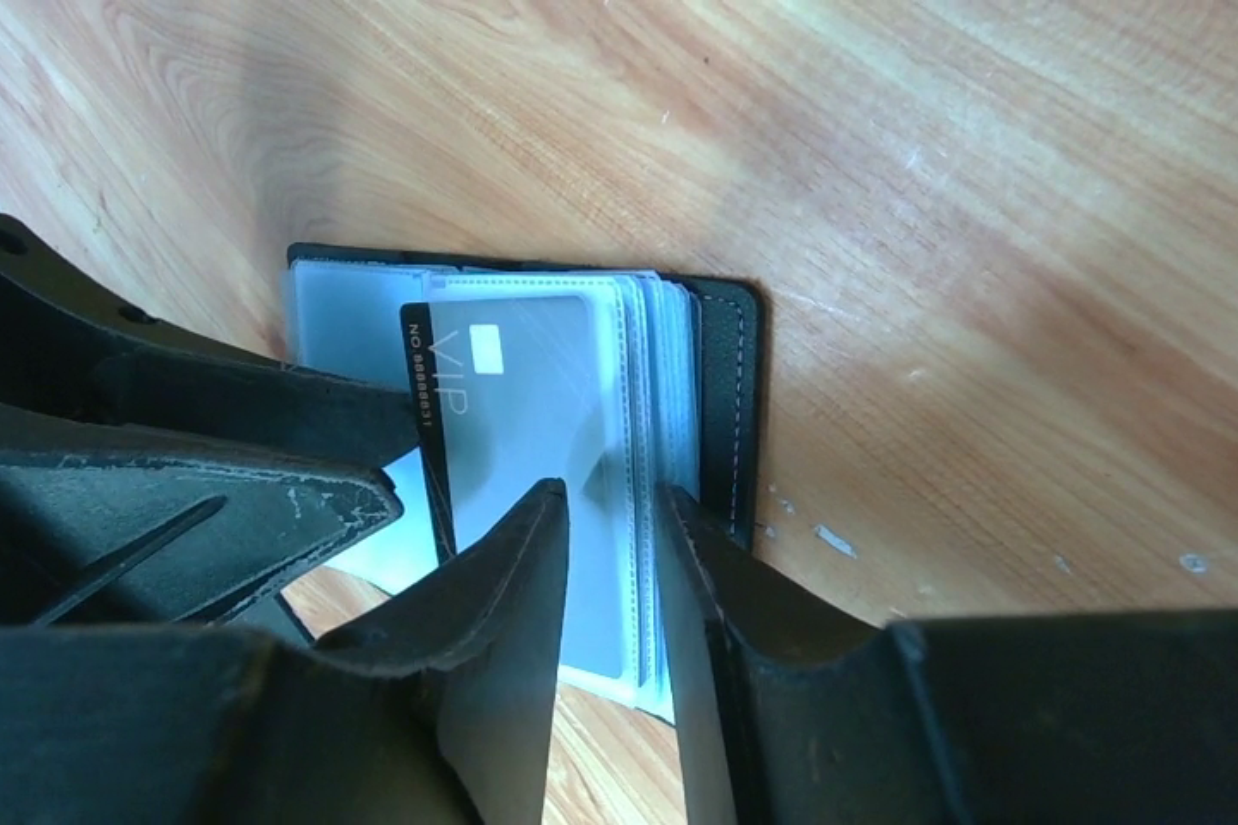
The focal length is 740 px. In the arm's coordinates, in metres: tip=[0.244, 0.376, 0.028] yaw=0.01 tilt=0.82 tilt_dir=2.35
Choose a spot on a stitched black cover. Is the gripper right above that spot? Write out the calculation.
Stitched black cover: pixel (728, 299)
Spot straight below the gripper: (608, 488)
Offset right in the picture ≈ 0.022 m
Offset up in the picture ≈ 0.041 m
Picture right, in the arm's axes = (cos(yaw), sin(yaw)) = (cos(0.01), sin(0.01)) = (1.000, 0.010)
Picture up, in the arm's axes = (-sin(yaw), cos(yaw)) = (-0.010, 1.000)
Move = offset right × picture right + offset up × picture up = 0.022 × (1.000, 0.010) + 0.041 × (-0.010, 1.000) = (0.022, 0.041) m
Target = tip + move = (0.244, 0.376) + (0.022, 0.041) = (0.266, 0.417) m
Distance to move = √(0.022² + 0.041²) = 0.047 m
Lined up (within 0.02 m)? 0.047 ≥ 0.02, so no
